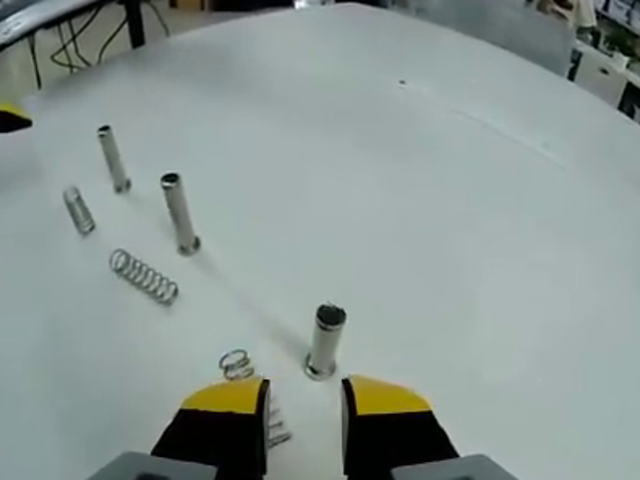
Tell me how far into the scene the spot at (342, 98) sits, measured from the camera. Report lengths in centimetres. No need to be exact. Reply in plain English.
Seen from the camera, the spot at (342, 98) lies at a depth of 39cm.

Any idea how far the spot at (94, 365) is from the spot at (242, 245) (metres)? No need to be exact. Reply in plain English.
Between the spot at (94, 365) and the spot at (242, 245), the distance is 0.12m.

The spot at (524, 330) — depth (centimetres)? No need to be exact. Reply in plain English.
The spot at (524, 330) has a depth from the camera of 19cm.

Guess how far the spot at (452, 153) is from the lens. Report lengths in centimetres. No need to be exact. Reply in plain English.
The spot at (452, 153) is at a depth of 32cm.

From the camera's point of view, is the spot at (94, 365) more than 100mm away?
yes

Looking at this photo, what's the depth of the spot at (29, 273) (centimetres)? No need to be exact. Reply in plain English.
The distance between the lens and the spot at (29, 273) is 19cm.

